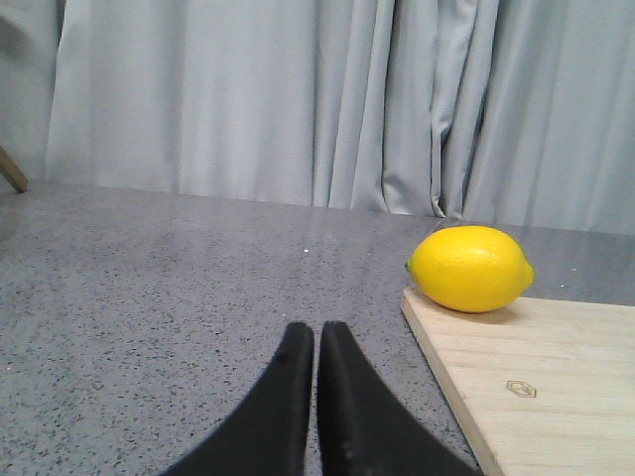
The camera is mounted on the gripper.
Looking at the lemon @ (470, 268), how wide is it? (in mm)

74 millimeters

